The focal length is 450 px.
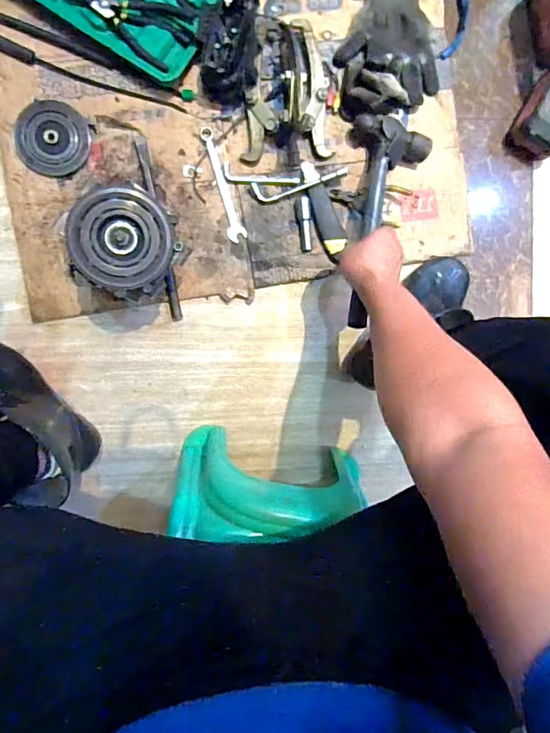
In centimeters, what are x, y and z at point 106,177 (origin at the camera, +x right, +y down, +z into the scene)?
(-25.5, -28.7, 65.5)

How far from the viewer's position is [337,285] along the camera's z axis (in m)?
0.699

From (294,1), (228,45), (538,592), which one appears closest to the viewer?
(538,592)

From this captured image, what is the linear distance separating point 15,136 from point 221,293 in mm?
373

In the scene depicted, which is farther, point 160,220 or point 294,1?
point 294,1

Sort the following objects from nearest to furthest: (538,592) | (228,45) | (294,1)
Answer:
1. (538,592)
2. (228,45)
3. (294,1)

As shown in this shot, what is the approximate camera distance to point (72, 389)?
677 millimetres

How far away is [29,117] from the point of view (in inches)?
24.44

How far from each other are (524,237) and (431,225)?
6.52 inches

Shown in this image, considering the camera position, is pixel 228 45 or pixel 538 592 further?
pixel 228 45

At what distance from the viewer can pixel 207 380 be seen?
0.708 metres

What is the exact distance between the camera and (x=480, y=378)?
36.5 cm

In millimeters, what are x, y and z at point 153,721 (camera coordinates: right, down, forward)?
(-81, 236, 319)

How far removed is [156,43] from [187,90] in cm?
7.3

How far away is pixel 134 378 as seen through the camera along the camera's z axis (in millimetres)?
697

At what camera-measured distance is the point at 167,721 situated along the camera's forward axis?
313 millimetres

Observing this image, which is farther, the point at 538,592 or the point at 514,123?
the point at 514,123

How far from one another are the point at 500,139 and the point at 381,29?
0.261 metres

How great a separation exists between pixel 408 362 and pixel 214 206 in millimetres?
416

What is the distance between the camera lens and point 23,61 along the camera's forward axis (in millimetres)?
622

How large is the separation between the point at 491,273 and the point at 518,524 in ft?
1.903

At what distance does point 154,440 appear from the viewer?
2.325ft

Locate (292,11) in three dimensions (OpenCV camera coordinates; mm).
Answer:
(27, -549, 647)
